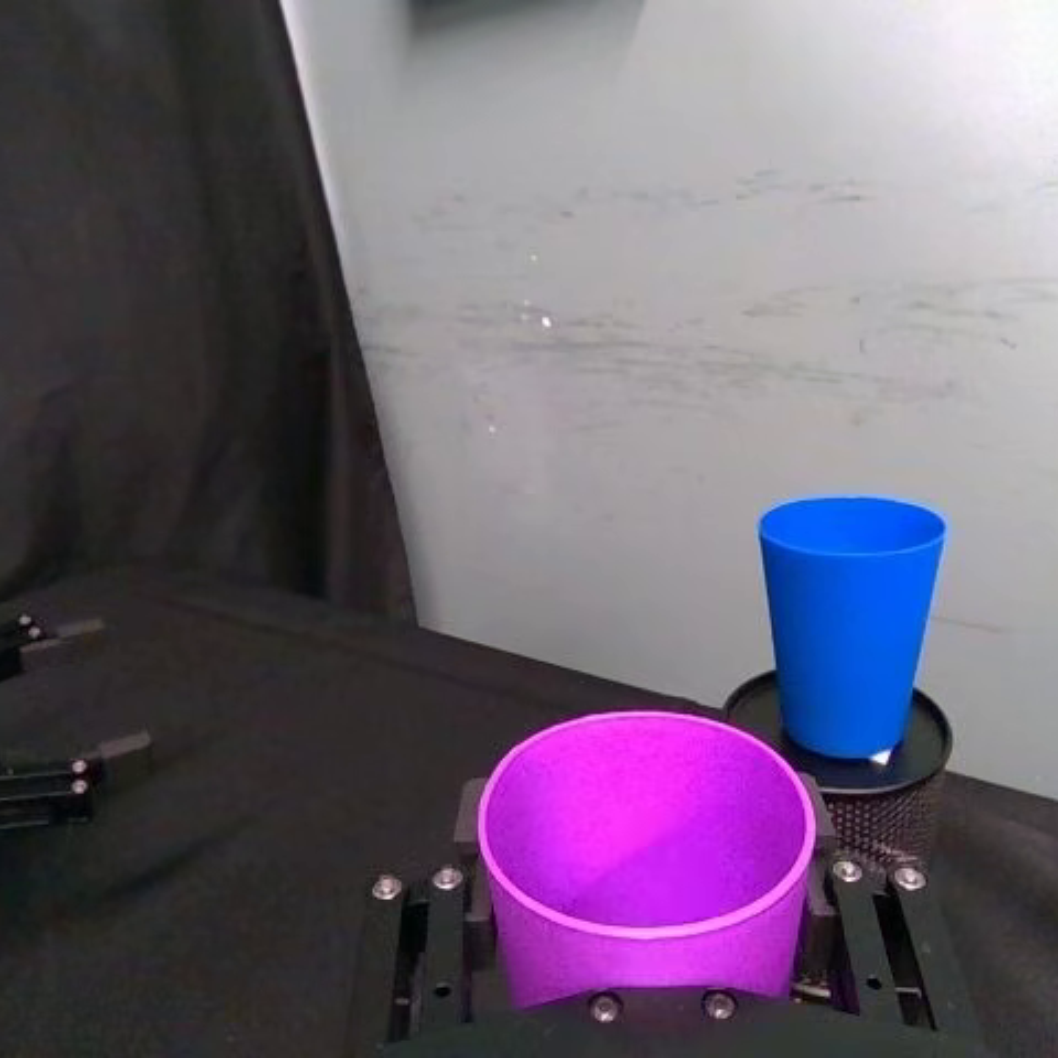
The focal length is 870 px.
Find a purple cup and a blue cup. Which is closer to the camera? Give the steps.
Purple cup: at (644, 836), depth: about 16.3 cm
Blue cup: at (849, 560), depth: about 27.6 cm
Comparison: 16.3 < 27.6
Closer: purple cup
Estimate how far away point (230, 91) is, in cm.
82.4
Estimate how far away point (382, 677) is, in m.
0.58
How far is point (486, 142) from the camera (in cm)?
80.9
